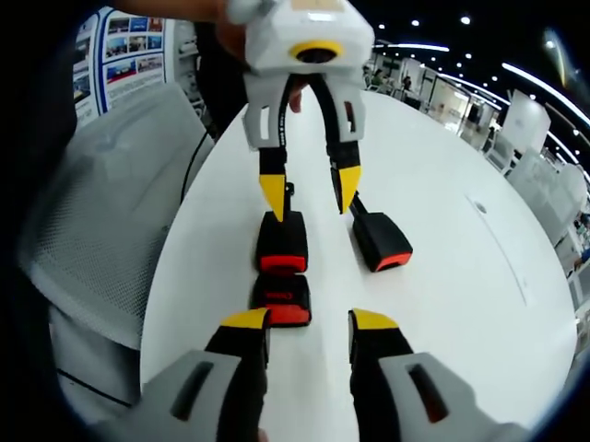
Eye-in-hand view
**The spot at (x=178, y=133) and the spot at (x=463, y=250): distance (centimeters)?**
about 55 centimeters

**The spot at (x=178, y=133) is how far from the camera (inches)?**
about 12 inches

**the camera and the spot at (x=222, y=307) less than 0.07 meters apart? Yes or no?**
no

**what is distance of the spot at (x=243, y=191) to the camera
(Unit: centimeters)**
about 28 centimeters

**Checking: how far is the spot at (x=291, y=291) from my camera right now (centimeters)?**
about 15 centimeters

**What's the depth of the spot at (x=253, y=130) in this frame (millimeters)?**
about 134 millimeters

